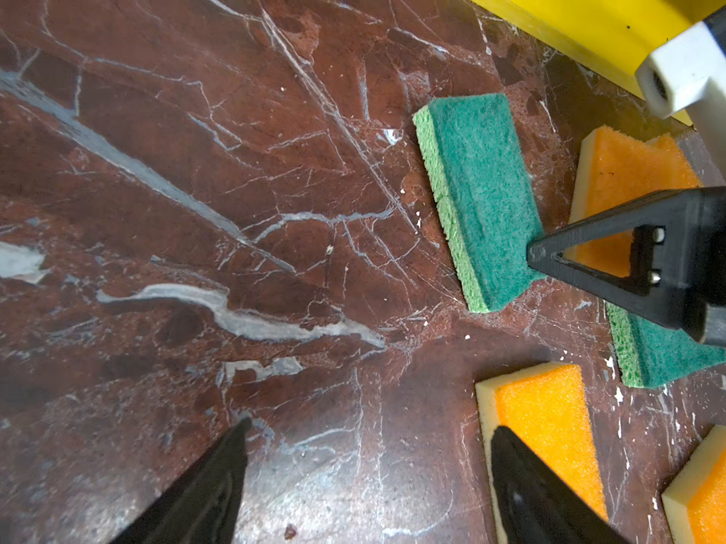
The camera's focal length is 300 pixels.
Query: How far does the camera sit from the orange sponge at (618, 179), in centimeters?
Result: 23.1
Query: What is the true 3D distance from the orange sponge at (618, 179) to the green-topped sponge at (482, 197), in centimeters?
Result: 13.5
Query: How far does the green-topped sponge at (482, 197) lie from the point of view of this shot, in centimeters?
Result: 18.3
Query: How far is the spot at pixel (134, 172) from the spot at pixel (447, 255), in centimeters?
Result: 16.4
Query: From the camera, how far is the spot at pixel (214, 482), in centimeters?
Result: 7.7
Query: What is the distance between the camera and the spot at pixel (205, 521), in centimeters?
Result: 7.6
